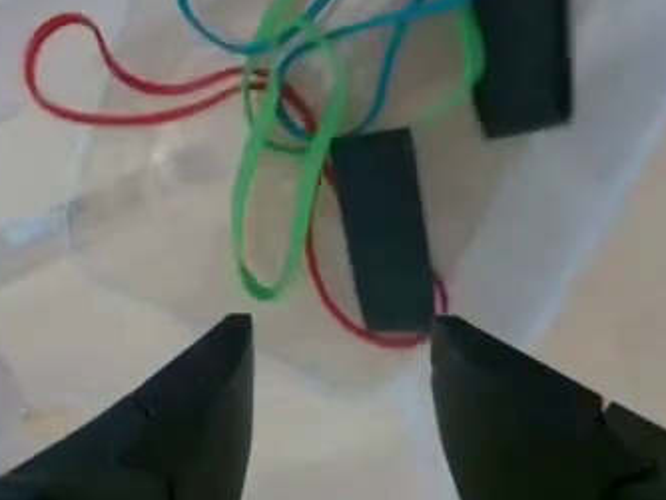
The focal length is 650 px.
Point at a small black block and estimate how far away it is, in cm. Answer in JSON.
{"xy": [373, 158], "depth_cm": 15.4}
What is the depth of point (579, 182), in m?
0.169
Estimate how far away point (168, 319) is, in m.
0.205
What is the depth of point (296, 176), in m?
0.183
